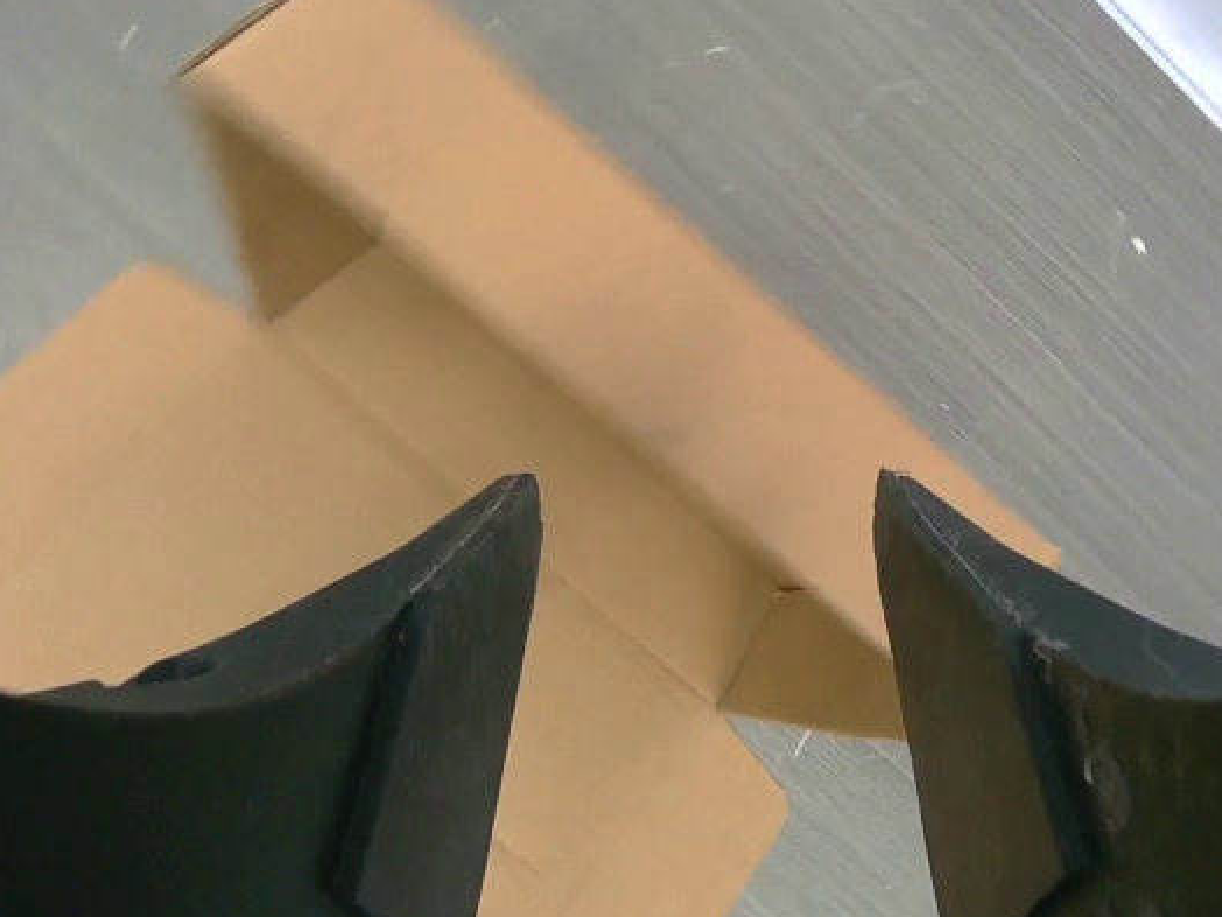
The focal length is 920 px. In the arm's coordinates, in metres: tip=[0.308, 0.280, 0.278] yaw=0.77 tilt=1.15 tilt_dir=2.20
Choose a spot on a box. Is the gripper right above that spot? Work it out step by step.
Box: at (483, 309)
Going straight down, the gripper lands at: (527, 564)
Offset right in the picture ≈ -0.033 m
Offset up in the picture ≈ 0.051 m
Picture right, in the arm's axes = (cos(yaw), sin(yaw)) = (cos(0.77), sin(0.77)) = (0.718, 0.696)
Picture up, in the arm's axes = (-sin(yaw), cos(yaw)) = (-0.696, 0.718)
Move = offset right × picture right + offset up × picture up = -0.033 × (0.718, 0.696) + 0.051 × (-0.696, 0.718) = (-0.059, 0.014) m
Target = tip + move = (0.308, 0.280) + (-0.059, 0.014) = (0.249, 0.294) m
Distance to move = √((-0.059)² + 0.014²) = 0.061 m
Lined up (within 0.02 m)? 0.061 ≥ 0.02, so no
